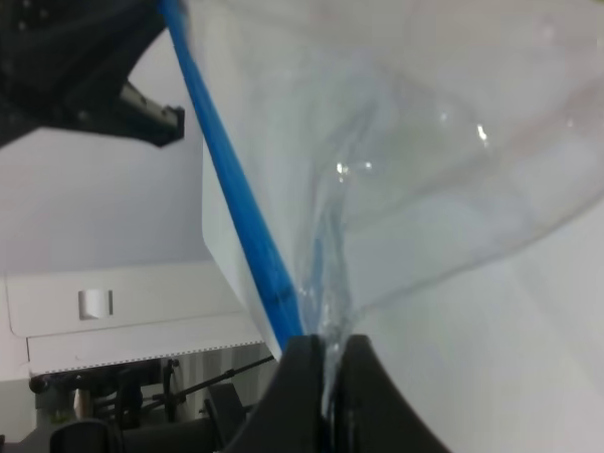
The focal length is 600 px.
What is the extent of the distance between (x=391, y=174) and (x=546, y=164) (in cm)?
13.6

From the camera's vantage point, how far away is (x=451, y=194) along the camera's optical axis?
1.117 ft

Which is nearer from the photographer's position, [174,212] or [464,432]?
[464,432]

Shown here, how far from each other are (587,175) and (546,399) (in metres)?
0.10

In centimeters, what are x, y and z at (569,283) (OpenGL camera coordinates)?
(11.1, -2.4, -25.3)

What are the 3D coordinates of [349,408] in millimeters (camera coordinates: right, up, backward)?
(7, -27, -91)

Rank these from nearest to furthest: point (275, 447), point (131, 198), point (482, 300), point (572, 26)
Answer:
point (275, 447) < point (572, 26) < point (482, 300) < point (131, 198)

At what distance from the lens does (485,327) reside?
0.31 m

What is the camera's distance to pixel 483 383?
1.010 feet

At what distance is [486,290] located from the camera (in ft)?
1.02

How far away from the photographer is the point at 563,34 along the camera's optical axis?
0.808 feet

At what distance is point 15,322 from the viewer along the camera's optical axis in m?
1.55

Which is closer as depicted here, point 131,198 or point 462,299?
point 462,299

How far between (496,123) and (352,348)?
224 mm

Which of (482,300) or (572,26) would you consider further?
(482,300)

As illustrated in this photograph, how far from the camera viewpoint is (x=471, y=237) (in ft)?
1.07

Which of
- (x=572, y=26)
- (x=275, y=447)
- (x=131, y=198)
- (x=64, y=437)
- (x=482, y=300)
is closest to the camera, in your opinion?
(x=275, y=447)

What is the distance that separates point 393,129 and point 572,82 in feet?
0.50

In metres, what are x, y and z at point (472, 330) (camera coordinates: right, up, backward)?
(0.090, -0.055, -0.320)

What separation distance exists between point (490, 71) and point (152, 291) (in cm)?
142.2

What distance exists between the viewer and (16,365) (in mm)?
1613

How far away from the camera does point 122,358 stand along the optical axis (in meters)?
1.68

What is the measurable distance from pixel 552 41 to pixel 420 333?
0.18 metres
